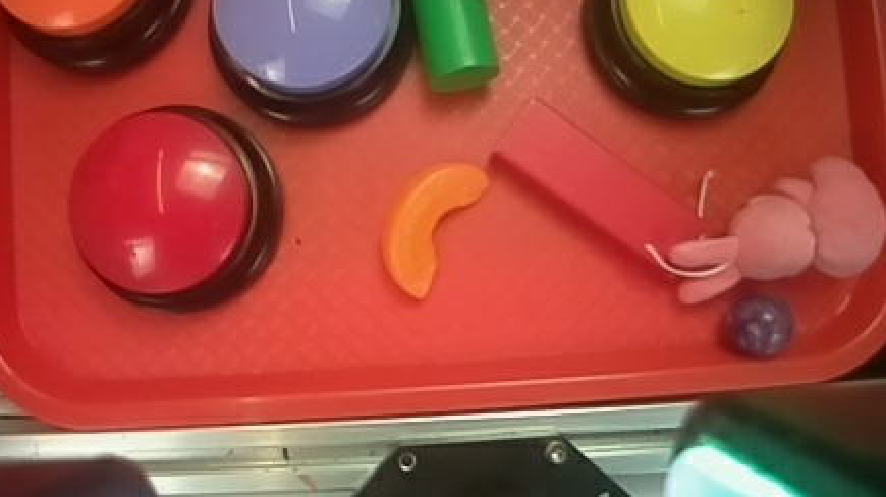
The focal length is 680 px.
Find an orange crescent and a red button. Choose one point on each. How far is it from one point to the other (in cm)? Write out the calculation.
Orange crescent: at (410, 221), depth ~ 27.7 cm
Red button: at (170, 202), depth ~ 25.5 cm
Difference across the image ~ 9.1 cm
Depth difference = 27.7 - 25.5 = 2.2 cm
Total distance = sqrt(difference across the image**2 + depth difference**2) = sqrt(9.1**2 + 2.2**2) = 9.4 cm
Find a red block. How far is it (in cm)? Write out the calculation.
Pixel: (595, 190)
Edges: (511, 126), (677, 243)
Apparent span = sqrt((677 - 511)**2 + (243 - 126)**2) = 203 px
Physical span ~ 8.5 cm
Distance = focal length * physical span / apparent span = 680 * 8.5 / 203 = 28.5 cm
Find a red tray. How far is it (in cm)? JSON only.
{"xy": [17, 353], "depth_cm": 27.5}
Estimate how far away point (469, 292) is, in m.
0.289
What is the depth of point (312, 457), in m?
0.280
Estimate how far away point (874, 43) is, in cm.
29.3
